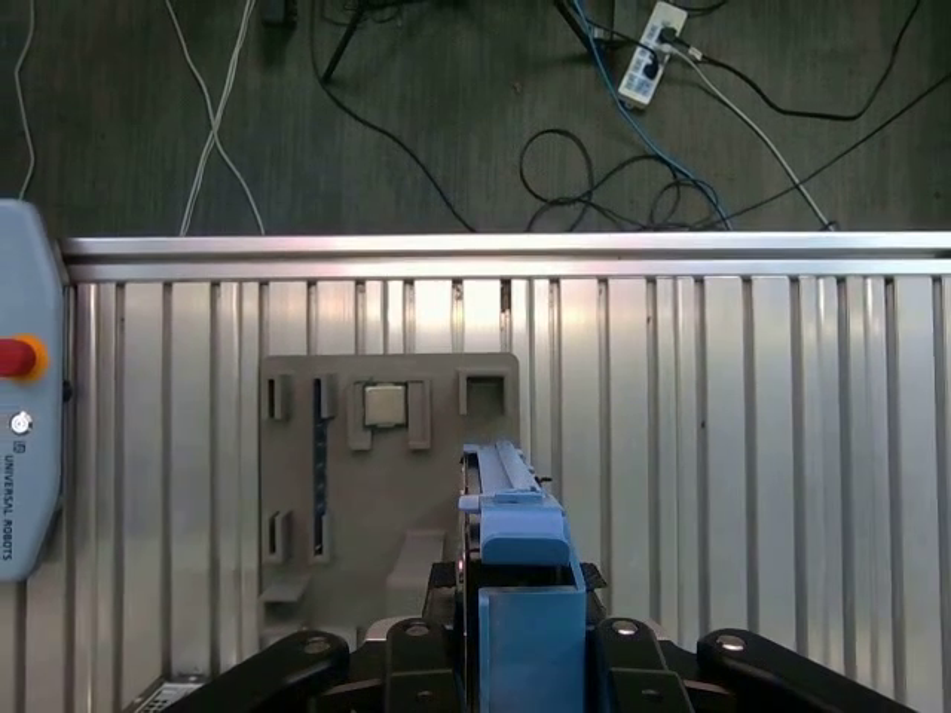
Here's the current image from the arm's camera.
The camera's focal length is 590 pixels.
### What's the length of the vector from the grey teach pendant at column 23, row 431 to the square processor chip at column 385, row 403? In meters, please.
0.277 m

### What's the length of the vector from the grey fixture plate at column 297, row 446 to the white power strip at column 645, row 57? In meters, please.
1.252 m

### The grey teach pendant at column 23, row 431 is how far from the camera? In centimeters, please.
44.6 cm

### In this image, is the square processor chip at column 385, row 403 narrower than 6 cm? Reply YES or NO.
YES

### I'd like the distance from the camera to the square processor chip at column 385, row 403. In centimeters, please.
46.7 cm

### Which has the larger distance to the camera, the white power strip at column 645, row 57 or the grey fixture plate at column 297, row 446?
The white power strip

